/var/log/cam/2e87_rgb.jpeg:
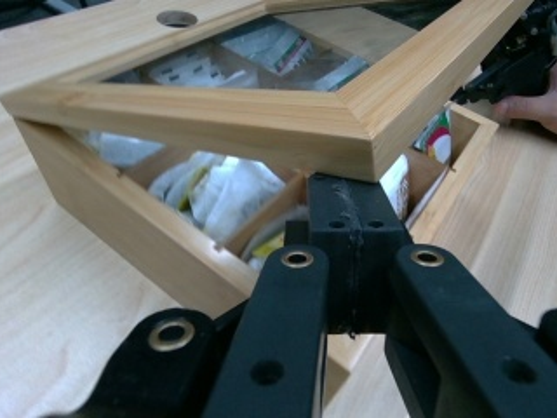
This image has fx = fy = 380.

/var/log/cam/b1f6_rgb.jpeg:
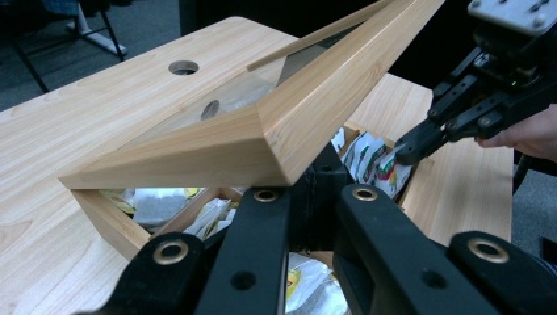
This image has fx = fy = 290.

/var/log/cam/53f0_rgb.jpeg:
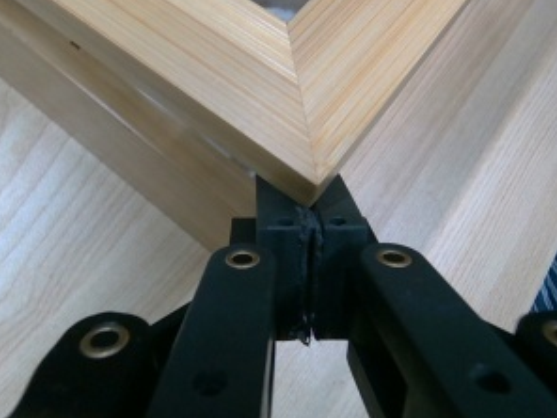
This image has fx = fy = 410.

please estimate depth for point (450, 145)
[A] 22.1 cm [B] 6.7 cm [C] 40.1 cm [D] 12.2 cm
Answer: A
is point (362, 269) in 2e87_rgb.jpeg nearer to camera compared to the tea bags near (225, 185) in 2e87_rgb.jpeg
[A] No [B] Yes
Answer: B
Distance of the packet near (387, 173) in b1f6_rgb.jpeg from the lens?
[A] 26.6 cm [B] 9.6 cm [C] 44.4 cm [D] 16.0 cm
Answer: A
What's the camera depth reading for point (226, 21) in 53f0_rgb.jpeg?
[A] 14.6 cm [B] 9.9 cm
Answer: B
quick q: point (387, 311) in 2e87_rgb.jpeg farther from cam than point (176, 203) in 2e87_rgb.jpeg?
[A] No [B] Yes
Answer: A
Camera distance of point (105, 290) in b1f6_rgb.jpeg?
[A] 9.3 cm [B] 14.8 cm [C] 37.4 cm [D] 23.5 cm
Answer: D
